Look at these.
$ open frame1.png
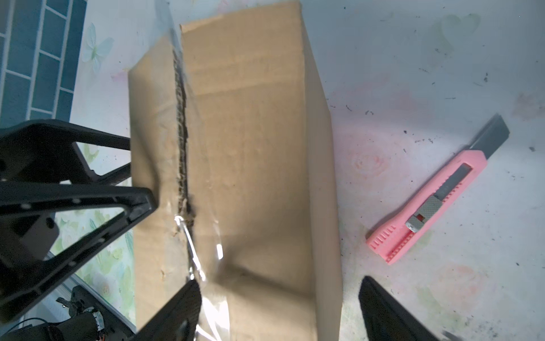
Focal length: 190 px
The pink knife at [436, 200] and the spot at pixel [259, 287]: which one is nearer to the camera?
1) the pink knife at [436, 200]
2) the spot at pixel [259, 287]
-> 2
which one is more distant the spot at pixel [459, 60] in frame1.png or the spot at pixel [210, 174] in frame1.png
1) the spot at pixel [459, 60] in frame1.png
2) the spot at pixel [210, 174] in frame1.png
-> 1
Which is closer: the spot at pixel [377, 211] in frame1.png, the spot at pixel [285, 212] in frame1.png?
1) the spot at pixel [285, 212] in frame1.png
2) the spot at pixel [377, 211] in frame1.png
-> 1
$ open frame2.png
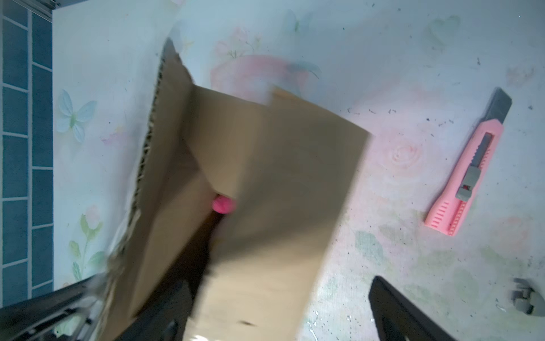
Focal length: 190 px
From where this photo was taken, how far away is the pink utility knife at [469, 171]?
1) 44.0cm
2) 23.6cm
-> 2
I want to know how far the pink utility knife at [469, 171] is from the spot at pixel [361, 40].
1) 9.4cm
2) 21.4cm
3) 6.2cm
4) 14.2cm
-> 2
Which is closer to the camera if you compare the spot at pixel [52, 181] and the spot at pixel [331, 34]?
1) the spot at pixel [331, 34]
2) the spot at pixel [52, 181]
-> 1
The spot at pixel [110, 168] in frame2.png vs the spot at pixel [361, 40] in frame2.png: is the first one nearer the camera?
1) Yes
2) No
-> 2
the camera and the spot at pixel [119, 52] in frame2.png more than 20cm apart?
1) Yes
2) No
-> 1
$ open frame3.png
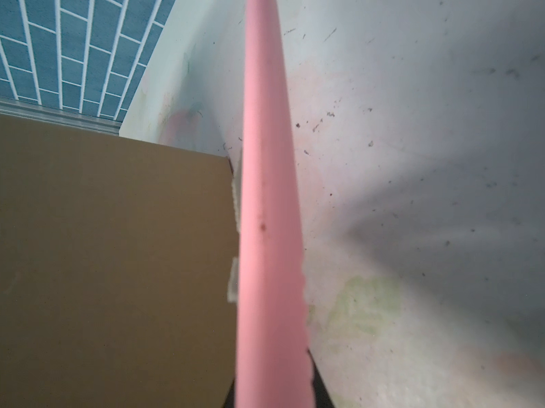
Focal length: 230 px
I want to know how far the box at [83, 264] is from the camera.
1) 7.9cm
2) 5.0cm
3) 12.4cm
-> 3
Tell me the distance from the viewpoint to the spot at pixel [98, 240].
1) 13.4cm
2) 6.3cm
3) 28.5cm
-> 1
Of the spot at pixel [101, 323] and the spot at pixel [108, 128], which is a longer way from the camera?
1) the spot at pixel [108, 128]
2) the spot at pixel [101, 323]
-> 1
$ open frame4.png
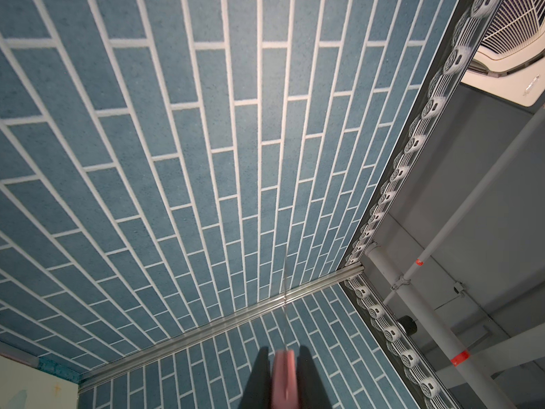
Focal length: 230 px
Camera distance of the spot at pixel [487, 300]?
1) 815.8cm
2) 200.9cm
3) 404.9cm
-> 2
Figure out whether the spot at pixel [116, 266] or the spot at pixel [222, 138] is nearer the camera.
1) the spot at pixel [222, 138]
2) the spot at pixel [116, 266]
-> 1
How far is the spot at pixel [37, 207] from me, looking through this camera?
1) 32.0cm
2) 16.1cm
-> 1
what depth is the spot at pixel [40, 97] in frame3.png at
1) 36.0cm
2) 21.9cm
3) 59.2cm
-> 3
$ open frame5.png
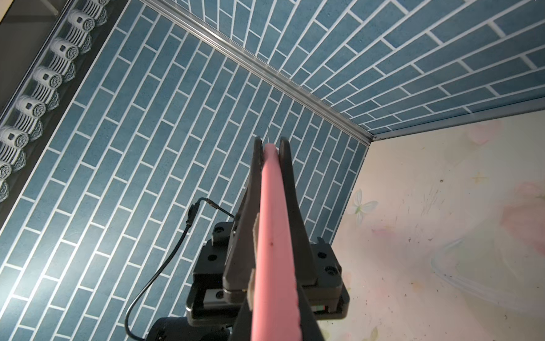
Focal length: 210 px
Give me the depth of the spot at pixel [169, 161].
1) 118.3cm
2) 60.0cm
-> 2
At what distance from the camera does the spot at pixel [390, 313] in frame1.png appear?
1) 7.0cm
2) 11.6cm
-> 1
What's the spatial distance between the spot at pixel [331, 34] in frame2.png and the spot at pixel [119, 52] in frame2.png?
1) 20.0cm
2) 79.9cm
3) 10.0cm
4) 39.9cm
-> 4
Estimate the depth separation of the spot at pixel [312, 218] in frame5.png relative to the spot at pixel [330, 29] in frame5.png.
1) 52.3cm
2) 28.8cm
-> 2
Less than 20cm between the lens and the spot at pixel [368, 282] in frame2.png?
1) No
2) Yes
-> 1
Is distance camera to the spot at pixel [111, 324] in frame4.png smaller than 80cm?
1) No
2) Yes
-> 2
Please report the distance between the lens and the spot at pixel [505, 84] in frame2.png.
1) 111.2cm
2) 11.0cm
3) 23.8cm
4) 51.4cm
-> 3
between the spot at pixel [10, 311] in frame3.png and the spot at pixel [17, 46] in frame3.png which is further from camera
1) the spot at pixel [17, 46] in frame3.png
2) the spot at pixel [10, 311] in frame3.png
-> 1
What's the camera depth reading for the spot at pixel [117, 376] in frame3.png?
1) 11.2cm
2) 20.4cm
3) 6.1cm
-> 1
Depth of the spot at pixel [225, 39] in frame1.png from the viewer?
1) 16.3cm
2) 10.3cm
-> 2
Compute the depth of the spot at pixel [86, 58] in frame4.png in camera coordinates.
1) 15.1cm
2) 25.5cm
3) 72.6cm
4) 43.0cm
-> 2
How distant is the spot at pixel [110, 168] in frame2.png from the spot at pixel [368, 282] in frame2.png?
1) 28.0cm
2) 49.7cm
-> 2
